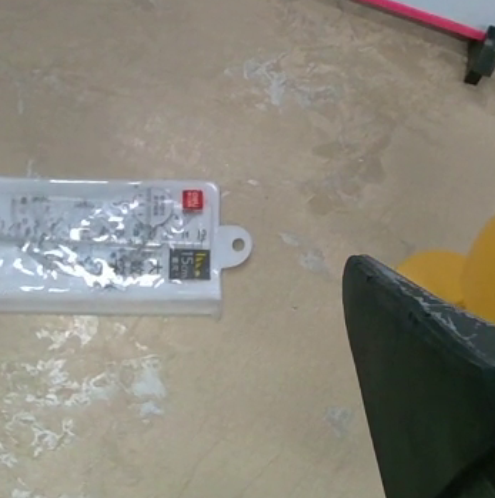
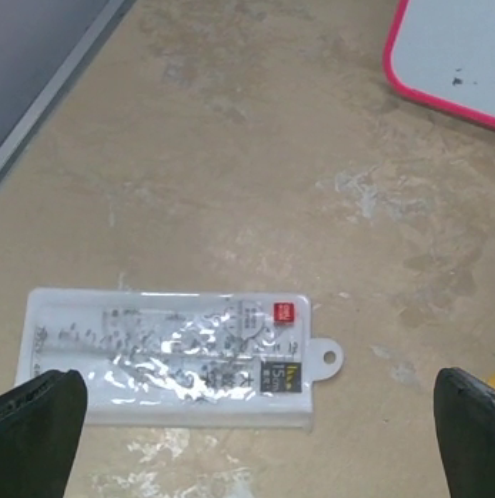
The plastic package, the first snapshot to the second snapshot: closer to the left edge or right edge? Right edge
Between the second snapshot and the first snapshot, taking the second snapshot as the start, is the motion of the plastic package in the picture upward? Yes
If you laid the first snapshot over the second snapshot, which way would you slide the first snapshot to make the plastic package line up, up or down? Down
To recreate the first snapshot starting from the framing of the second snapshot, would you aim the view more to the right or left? Right
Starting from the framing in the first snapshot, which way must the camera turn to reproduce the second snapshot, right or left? Left
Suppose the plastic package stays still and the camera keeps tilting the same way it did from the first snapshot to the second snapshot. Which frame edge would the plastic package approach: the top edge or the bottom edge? The bottom edge
